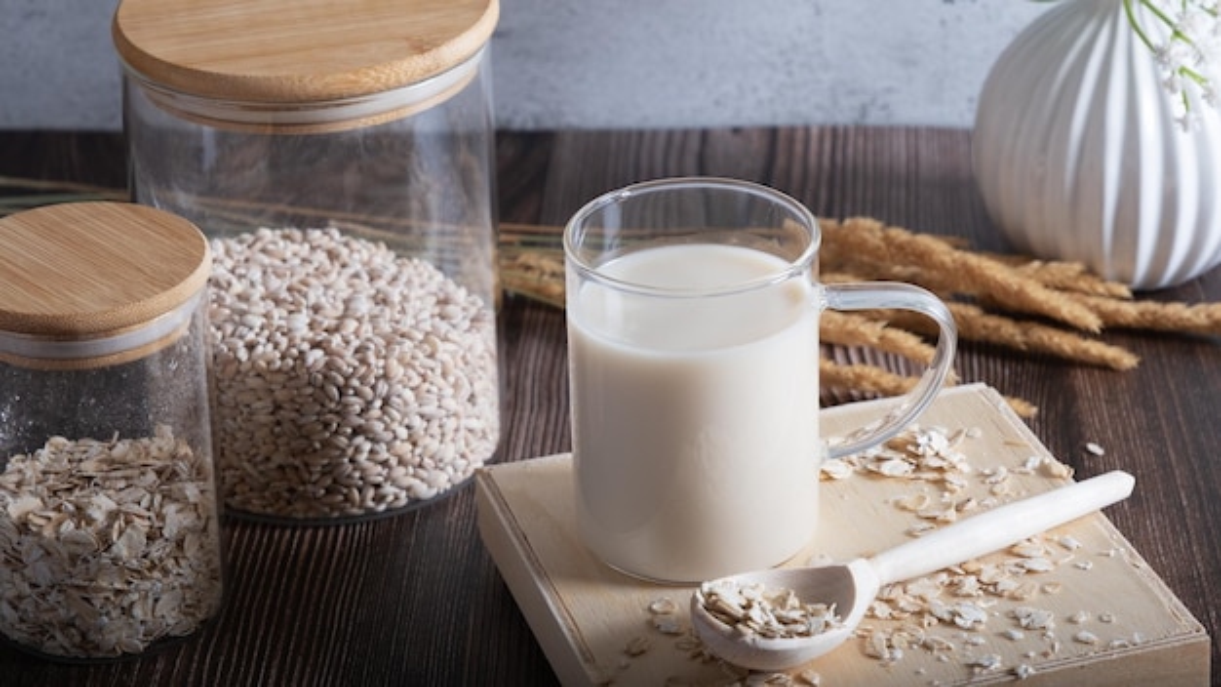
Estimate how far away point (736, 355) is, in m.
1.011
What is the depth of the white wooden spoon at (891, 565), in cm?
100.9
